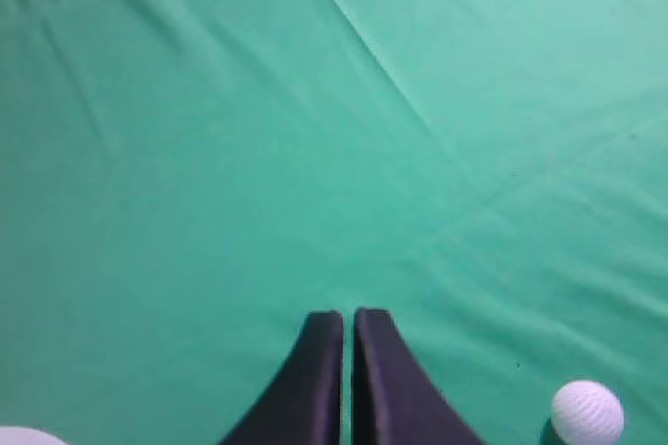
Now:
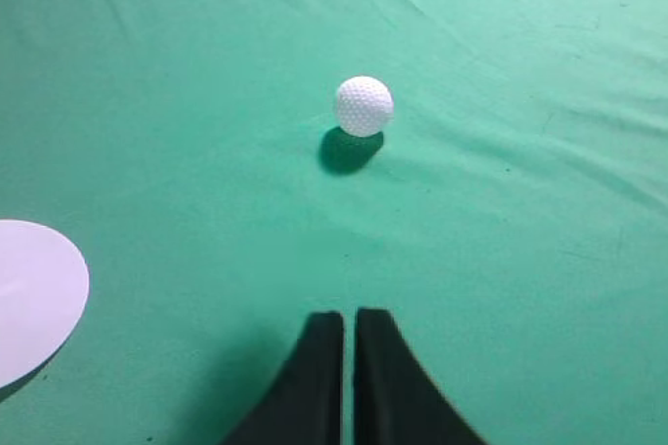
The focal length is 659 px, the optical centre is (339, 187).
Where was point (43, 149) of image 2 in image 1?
[23, 315]
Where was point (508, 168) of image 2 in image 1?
[518, 364]
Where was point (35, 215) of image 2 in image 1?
[26, 414]
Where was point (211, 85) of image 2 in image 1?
[204, 224]
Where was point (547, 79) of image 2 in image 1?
[556, 240]
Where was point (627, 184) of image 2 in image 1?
[631, 391]
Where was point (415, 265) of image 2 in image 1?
out of view
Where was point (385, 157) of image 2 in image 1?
hidden
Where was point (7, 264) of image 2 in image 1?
out of view
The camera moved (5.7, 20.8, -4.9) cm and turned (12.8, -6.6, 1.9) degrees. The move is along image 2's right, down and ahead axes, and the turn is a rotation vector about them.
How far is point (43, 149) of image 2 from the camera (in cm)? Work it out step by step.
In image 1: (23, 315)
Lens distortion: small
With the camera's turn undone = (23, 315) rotated by (-12.8, 6.6, -1.9) degrees = (100, 477)
Parallax in y = 477 − 149 = 328 px
Pixels from centre = 477 − 187 = 290 px
Depth = (focal length × move down − pixels from centre × move ahead) / parallax = (659 × 20.8 − 290 × (-4.9)) / 328 = (13707.2 − (-1421)) / 328 = 15128.2 / 328 = 46.1 cm
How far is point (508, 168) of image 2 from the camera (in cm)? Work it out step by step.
In image 1: (518, 364)
Lens distortion: small
With the camera's turn undone = (518, 364) rotated by (-12.8, 6.6, -1.9) degrees = (633, 538)
Parallax in y = 538 − 168 = 370 px
Pixels from centre = 538 − 187 = 351 px
Depth = (focal length × move down − pixels from centre × move ahead) / parallax = (659 × 20.8 − 351 × (-4.9)) / 370 = (13707.2 − (-1719.9)) / 370 = 15427.1 / 370 = 41.7 cm
